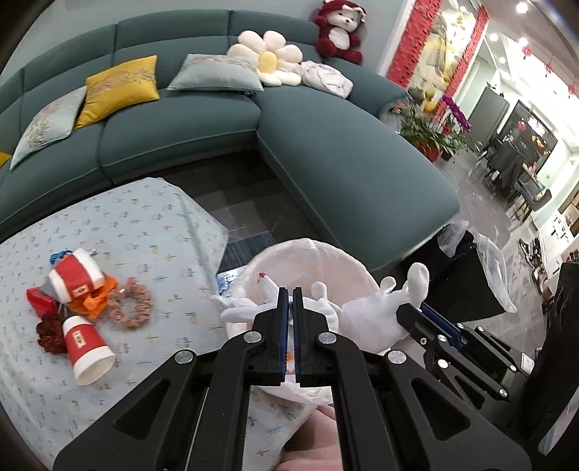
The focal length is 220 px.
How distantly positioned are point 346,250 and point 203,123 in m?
0.701

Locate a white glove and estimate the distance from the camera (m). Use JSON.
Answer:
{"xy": [376, 308], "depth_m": 0.165}

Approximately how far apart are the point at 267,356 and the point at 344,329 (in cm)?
12.1

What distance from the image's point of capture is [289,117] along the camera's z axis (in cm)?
80.6

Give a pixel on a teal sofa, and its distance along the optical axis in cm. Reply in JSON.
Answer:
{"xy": [325, 144], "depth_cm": 71.0}

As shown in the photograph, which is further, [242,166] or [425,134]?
[425,134]

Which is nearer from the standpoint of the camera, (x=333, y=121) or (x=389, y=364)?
(x=389, y=364)

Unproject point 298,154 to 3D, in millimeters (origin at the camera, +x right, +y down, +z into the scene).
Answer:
(27, -272, 709)

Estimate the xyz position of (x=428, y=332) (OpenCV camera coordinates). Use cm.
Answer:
(9.5, 6.6, 12.2)

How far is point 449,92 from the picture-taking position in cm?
172.7

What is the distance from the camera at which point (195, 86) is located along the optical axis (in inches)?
29.48

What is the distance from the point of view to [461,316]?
0.704 metres

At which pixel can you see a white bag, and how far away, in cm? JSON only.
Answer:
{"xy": [340, 253], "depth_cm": 37.5}

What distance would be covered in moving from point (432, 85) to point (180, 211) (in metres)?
2.532

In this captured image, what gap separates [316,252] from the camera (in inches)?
14.71

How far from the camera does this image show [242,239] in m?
0.902

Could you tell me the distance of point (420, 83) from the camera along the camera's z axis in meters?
1.483

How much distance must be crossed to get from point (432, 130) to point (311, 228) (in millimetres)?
1404

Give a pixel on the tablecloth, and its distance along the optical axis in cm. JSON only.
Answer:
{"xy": [144, 217], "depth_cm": 35.5}

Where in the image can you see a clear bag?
(493, 270)

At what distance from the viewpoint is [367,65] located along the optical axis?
1.282 metres

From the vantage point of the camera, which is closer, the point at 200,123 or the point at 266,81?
the point at 200,123
